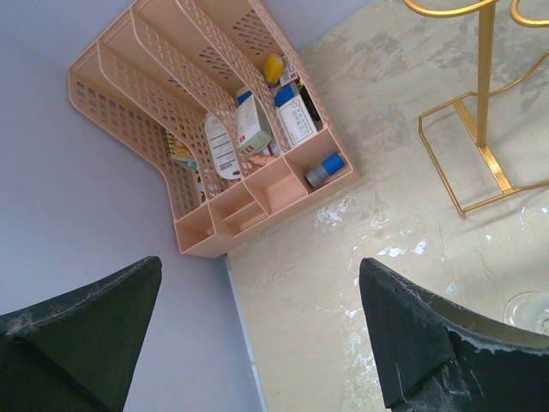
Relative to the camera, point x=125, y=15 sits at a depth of fifty-two centimetres.
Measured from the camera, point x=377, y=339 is twelve centimetres away.
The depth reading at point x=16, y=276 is thirty-seven centimetres.
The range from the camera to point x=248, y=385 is fifty-eight centimetres.
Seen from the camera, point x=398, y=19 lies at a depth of fifty-nine centimetres.
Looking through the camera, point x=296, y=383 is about fifty-three centimetres away.
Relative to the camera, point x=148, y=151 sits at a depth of sixty-five centimetres.
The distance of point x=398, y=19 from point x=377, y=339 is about sixty-three centimetres.
